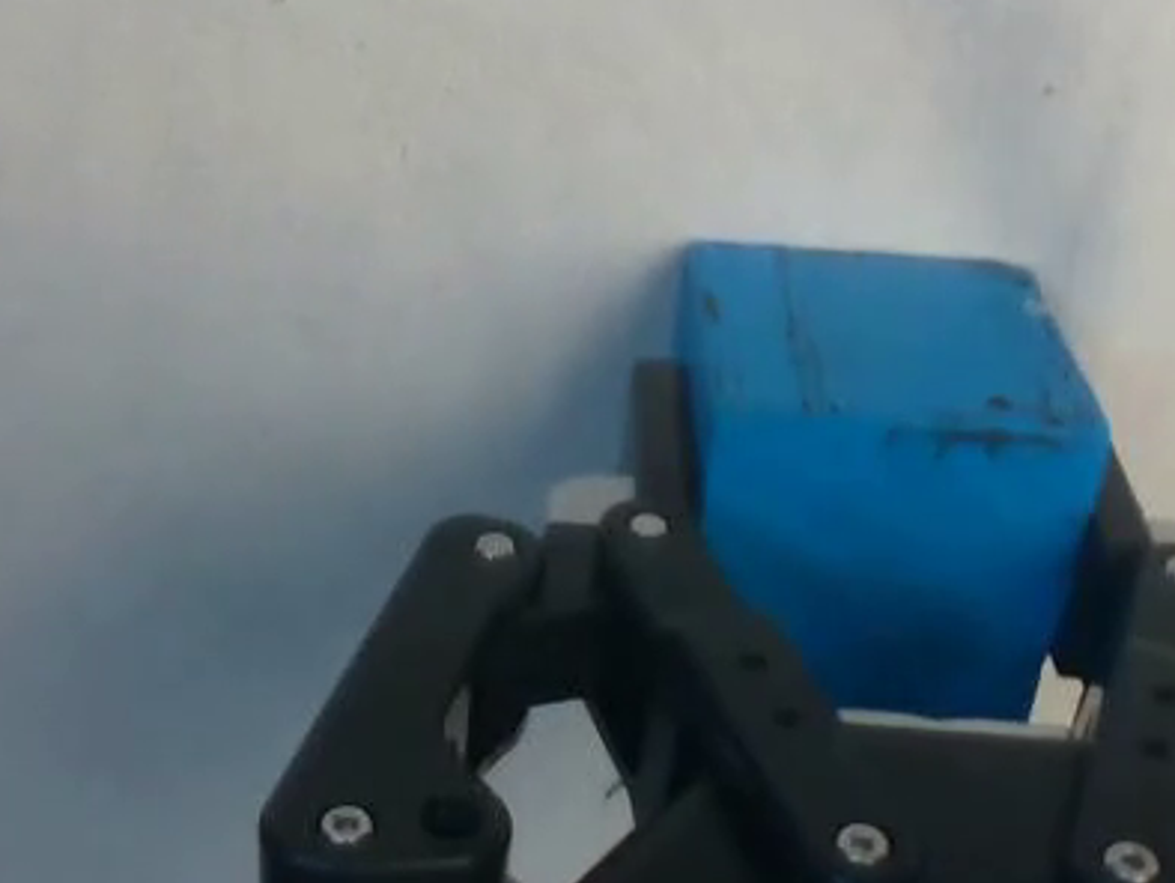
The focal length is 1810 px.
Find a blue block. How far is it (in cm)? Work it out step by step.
Pixel: (899, 413)
Endpoints: (705, 472), (1095, 497)
Span in the image = sqrt((1095 - 705)**2 + (497 - 472)**2) = 391 px
Actual span ~ 4.7 cm
Depth = focal length * actual span / span in the image = 1810 * 4.7 / 391 = 21.8 cm
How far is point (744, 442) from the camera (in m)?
0.22
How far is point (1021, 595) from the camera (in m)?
0.23
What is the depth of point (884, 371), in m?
0.23
